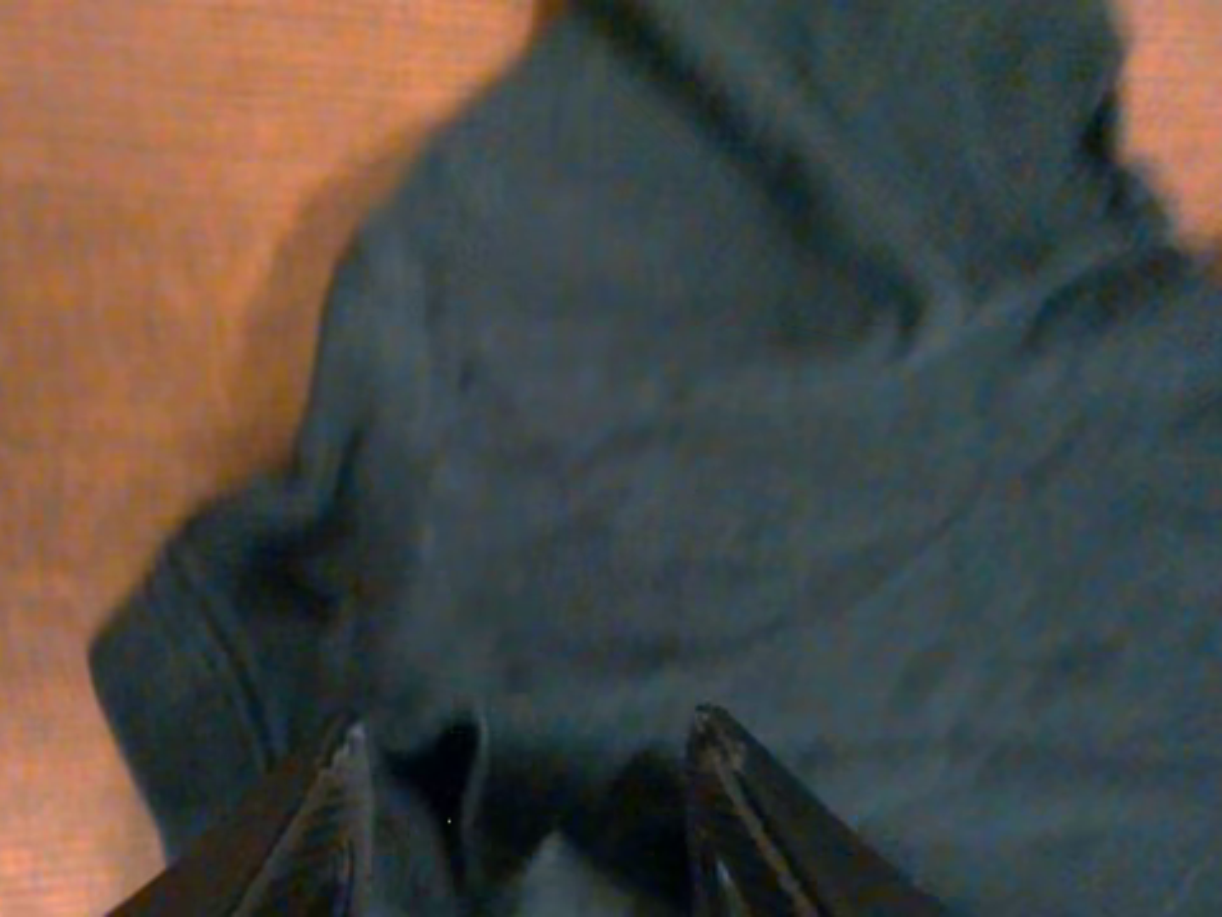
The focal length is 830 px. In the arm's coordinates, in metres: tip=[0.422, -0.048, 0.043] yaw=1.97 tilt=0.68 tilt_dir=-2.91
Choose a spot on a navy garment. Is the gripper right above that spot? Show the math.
Navy garment: at (813, 436)
Where the gripper would land: (489, 711)
Gap right in the image ≈ 0.065 m
Gap up in the image ≈ 0.053 m
Image right, in the arm's axes = (cos(yaw), sin(yaw)) = (cos(1.97), sin(1.97)) = (-0.389, 0.921)
Image up, in the arm's axes = (-sin(yaw), cos(yaw)) = (-0.921, -0.389)
Move = gap right × image right + gap up × image up = 0.065 × (-0.389, 0.921) + 0.053 × (-0.921, -0.389) = (-0.074, 0.039) m
Target = tip + move = (0.422, -0.048) + (-0.074, 0.039) = (0.348, -0.009) m
Length of the move = √((-0.074)² + 0.039²) = 0.084 m
Lined up (within 0.02 m)? 0.084 ≥ 0.02, so no
